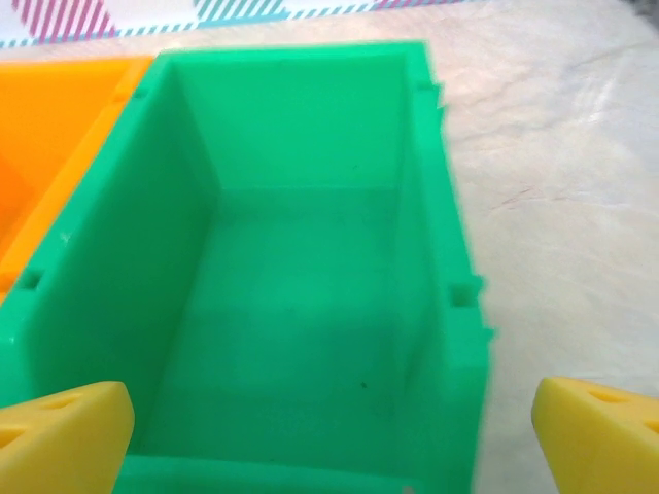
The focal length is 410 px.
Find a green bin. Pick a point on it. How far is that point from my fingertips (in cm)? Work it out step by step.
Where the fingertips would meet: at (331, 400), depth ≈ 9.3 cm
Green bin: at (252, 261), depth ≈ 20.1 cm
Ahead = object depth − fingertip depth = 20.1 − 9.3 = 10.8 cm
Right of the fingertips ≈ -3.7 cm
Down from the fingertips ≈ -2.8 cm
Total distance = √(ahead² + right² + down²) = √(10.8² + (-3.7)² + (-2.8)²) = 11.8 cm
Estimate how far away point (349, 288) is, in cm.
18.7
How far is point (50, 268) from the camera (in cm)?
11.1
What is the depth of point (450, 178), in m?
0.120
